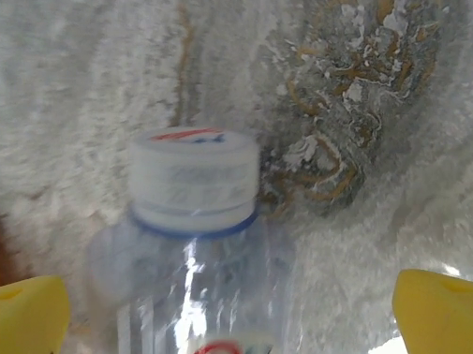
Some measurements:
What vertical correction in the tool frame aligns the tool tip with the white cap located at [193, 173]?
2.6cm up
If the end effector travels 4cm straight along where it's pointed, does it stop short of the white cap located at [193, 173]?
no
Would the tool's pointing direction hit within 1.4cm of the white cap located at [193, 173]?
no
